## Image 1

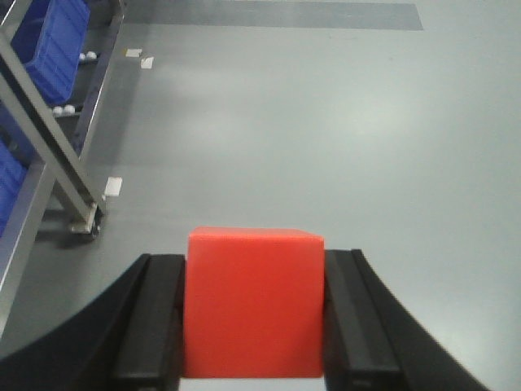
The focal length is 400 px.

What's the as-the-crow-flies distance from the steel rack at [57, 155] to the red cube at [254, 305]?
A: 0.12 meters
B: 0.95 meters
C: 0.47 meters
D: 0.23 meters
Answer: B: 0.95 meters
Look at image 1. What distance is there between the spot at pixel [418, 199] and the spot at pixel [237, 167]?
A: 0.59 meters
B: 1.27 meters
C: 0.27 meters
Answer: A: 0.59 meters
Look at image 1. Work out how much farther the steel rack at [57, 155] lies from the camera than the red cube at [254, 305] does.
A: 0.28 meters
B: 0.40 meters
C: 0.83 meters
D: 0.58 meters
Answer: C: 0.83 meters
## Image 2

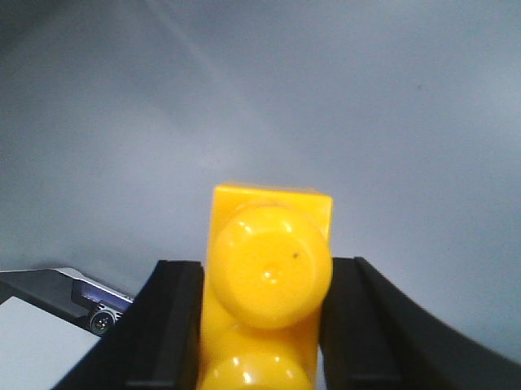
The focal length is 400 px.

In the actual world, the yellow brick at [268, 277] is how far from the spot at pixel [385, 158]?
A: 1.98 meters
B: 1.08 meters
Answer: B: 1.08 meters
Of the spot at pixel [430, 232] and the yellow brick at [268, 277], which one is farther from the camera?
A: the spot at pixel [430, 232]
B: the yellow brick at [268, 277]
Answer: A: the spot at pixel [430, 232]
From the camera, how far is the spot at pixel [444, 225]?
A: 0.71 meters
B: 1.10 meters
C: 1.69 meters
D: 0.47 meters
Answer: B: 1.10 meters
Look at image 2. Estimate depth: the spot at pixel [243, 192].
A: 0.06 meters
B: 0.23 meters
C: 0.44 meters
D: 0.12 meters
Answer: D: 0.12 meters
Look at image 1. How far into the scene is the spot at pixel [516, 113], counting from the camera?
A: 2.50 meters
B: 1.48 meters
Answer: B: 1.48 meters
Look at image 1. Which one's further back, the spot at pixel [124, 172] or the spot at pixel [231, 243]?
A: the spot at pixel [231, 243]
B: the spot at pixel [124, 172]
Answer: B: the spot at pixel [124, 172]
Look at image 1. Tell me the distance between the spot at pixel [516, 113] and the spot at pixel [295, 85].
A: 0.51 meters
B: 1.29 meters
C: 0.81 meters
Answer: C: 0.81 meters
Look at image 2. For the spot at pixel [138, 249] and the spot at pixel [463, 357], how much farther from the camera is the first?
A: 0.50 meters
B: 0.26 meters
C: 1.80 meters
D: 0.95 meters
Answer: D: 0.95 meters
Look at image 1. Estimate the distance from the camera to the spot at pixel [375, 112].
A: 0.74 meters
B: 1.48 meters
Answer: B: 1.48 meters
